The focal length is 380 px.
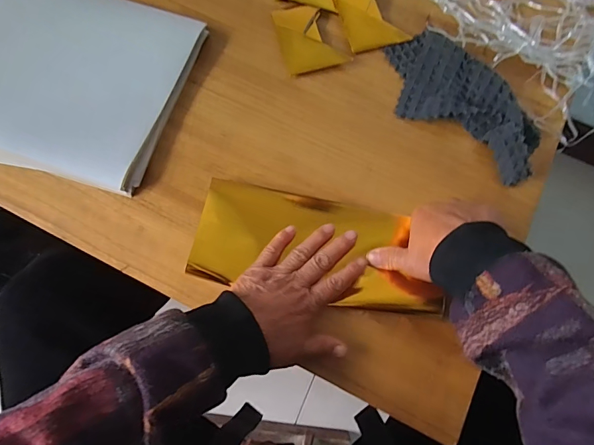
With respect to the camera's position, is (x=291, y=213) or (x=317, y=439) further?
(x=317, y=439)

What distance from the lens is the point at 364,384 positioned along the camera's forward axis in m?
0.353

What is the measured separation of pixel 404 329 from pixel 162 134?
322 millimetres

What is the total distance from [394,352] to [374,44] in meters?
0.348

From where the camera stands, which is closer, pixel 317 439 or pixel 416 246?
pixel 416 246

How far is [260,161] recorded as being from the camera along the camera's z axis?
0.414 metres

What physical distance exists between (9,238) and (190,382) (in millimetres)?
593

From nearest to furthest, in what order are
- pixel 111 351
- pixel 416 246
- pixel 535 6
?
pixel 111 351 < pixel 416 246 < pixel 535 6

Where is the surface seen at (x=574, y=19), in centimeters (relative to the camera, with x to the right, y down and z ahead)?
(34.0, -24.8, 44.1)

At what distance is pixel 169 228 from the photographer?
39.6 centimetres

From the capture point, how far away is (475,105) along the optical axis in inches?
16.37

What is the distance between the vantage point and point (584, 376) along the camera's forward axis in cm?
20.9

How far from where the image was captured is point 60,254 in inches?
19.09

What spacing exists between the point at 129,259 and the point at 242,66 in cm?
24.9

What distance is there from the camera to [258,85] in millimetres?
441

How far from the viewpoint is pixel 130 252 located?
389 mm

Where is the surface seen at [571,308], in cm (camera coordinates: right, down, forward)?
(16.5, 5.2, 22.4)

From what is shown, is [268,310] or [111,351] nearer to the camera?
[111,351]

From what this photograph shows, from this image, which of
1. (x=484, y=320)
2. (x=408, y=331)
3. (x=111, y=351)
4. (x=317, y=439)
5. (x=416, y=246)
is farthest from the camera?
(x=317, y=439)

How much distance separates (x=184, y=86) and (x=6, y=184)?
0.678 ft

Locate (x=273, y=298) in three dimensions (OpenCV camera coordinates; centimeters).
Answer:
(-2.0, 6.7, 34.4)

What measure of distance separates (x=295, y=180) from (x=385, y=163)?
3.98 inches

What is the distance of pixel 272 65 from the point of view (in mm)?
447
